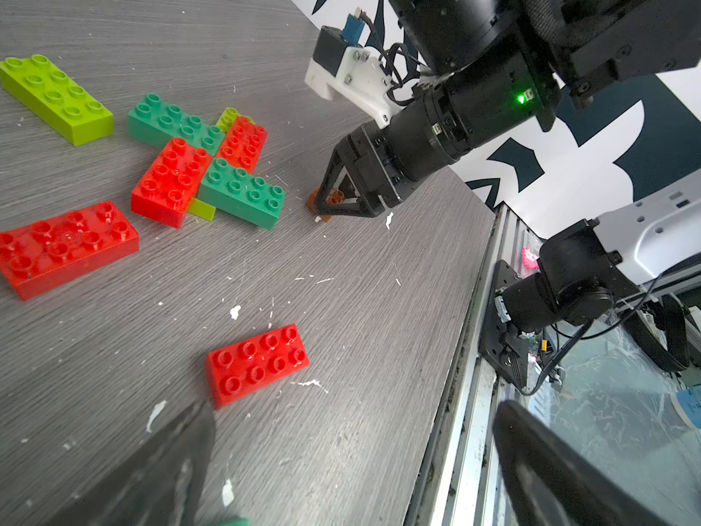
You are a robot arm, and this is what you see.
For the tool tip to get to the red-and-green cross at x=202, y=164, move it 4.6 inches left, 1.6 inches up and 7.1 inches forward.
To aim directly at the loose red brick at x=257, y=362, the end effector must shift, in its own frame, down.
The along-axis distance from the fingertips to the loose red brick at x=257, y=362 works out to 3.3 inches.
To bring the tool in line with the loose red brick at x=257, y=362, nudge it left.
